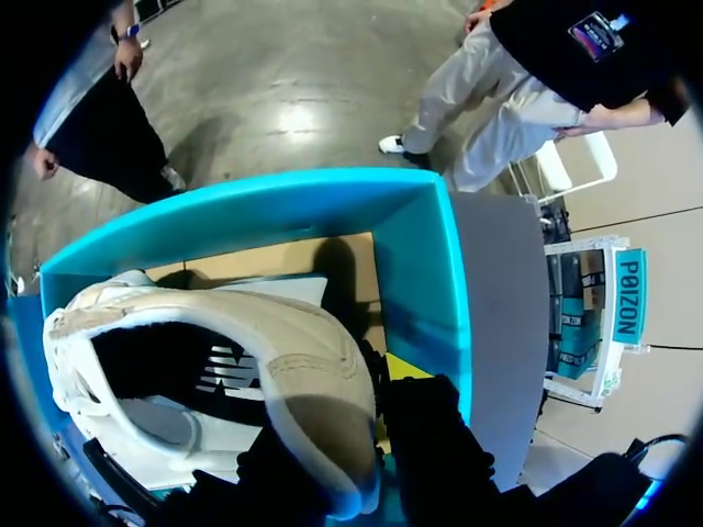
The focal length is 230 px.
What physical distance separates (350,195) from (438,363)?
0.117 meters

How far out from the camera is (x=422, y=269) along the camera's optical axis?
145mm

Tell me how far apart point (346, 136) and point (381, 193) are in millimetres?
1174

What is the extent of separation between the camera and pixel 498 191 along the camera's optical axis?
1.316 m

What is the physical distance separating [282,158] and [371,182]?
1.108m

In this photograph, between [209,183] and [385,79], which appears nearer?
[209,183]

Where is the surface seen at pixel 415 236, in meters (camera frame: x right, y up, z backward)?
(0.032, 0.022, -0.147)

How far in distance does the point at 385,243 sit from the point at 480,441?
14.58 inches

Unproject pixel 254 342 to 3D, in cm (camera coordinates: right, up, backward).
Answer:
(-3.8, -2.4, -6.9)

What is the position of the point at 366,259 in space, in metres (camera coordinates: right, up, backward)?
(-0.001, 0.011, -0.242)

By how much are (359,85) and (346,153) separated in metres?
0.585

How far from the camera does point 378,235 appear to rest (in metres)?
0.224

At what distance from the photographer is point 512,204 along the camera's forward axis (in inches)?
12.28

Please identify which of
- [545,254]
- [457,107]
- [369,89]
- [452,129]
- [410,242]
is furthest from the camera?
[452,129]

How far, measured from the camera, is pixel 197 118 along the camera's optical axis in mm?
872

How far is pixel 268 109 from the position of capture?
98.6 cm

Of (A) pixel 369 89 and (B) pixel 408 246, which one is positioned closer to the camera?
(B) pixel 408 246

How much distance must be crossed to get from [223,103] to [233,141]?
355 mm

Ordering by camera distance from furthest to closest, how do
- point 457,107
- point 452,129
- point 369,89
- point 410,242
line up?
point 452,129 → point 369,89 → point 457,107 → point 410,242

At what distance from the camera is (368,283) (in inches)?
9.51

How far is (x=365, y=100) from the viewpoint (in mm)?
1127

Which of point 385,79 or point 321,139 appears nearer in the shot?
point 321,139

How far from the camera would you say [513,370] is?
0.975 feet
